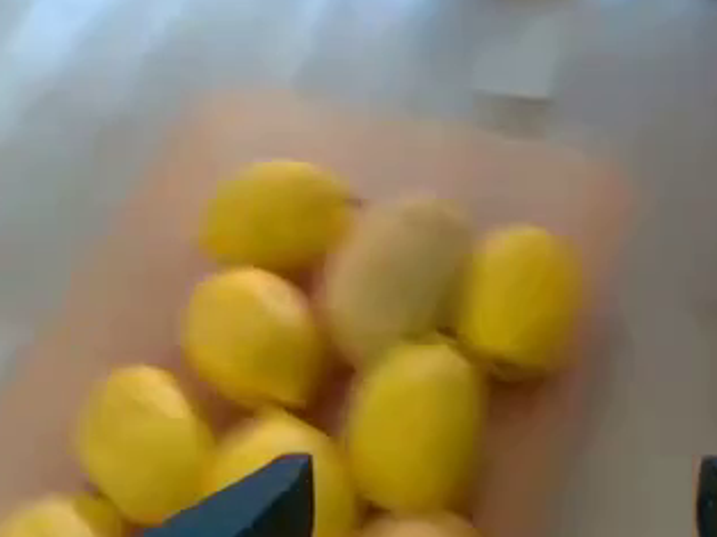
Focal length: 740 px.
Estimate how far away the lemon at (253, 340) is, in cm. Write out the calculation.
Real size ≈ 5.2 cm
Opposite edges: (253, 268), (253, 405)
Size in the image = 405 - 268 = 137 px
Depth = focal length × real size / size in the image = 740 × 5.2 / 137 = 28.1 cm
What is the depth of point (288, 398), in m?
0.274
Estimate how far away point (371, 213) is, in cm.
29.3
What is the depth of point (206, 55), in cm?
41.6
